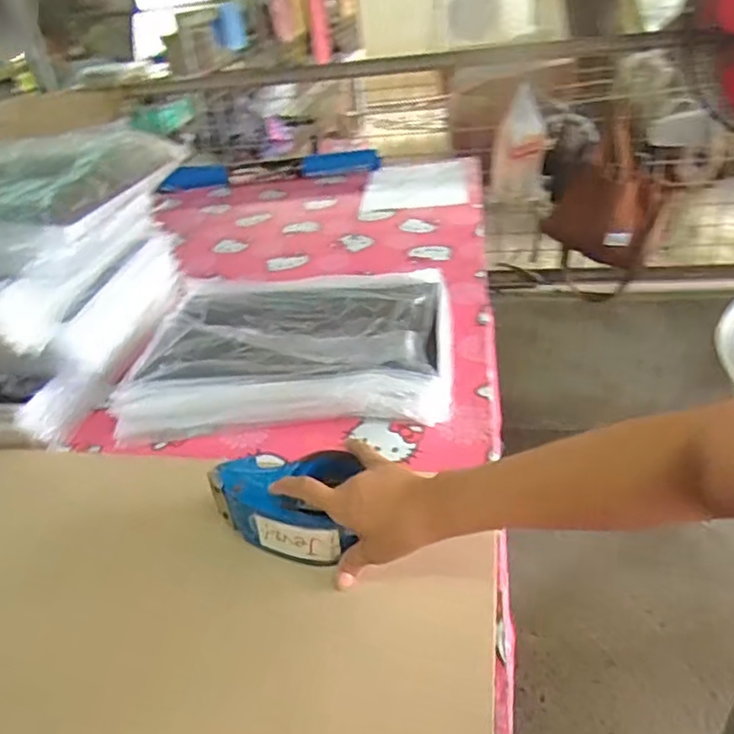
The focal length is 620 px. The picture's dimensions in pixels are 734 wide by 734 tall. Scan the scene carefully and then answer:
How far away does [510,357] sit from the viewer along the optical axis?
1.764m

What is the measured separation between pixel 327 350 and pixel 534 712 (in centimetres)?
96.8

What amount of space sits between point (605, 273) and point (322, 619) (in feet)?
4.688

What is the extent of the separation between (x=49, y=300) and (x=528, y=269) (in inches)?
51.11

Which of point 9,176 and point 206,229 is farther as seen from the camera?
point 206,229

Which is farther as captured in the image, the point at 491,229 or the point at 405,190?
the point at 491,229

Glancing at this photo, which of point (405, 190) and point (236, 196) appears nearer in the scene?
point (405, 190)

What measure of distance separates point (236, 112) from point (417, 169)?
67.4 centimetres

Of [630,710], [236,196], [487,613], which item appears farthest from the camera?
[236,196]

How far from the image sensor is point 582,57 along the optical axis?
54.85 inches

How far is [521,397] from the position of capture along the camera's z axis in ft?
6.065

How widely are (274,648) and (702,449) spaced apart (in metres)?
0.347

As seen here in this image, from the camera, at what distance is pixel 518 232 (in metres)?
1.658

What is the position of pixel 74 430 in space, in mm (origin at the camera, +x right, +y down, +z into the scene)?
(-355, 77, 747)

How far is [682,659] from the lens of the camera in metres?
1.290

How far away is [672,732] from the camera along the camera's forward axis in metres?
1.190

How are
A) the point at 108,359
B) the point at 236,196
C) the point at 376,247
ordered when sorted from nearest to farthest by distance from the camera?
the point at 108,359, the point at 376,247, the point at 236,196

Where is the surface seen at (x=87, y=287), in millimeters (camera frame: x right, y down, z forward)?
(-358, -102, 791)

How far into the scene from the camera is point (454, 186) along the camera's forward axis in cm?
137.9

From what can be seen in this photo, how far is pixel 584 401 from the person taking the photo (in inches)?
71.20

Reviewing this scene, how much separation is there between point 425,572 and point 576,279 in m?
1.342

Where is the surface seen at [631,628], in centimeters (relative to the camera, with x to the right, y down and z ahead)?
(57.7, 57.0, 134.7)

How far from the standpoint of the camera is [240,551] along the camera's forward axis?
1.843 feet
